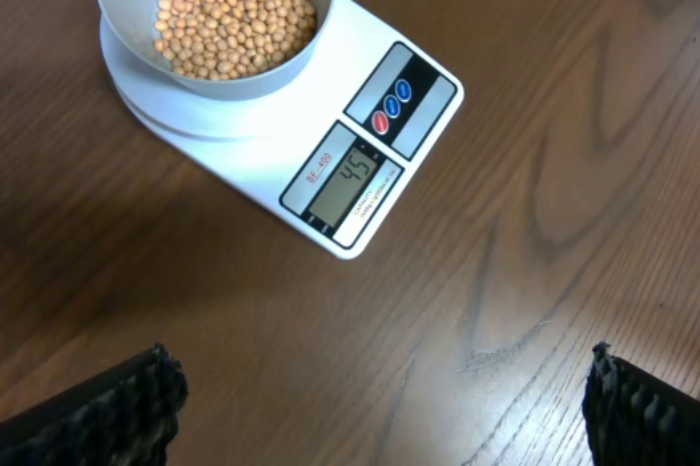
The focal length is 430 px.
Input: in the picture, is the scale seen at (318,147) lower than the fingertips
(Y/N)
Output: N.
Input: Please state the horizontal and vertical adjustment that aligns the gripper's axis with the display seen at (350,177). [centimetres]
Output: 2.4cm left, 2.3cm down.
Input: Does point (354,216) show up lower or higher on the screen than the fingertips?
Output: Higher.
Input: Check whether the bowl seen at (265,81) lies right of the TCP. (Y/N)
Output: N.
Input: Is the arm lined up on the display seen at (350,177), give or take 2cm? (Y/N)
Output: N.
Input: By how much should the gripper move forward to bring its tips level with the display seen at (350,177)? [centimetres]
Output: 19.5cm.
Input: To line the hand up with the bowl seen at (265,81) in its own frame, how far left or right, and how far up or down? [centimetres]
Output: 6.3cm left, 4.1cm up.
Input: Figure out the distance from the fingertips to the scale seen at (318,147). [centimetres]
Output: 20.6cm.
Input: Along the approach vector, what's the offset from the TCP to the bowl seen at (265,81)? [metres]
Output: 0.164m.
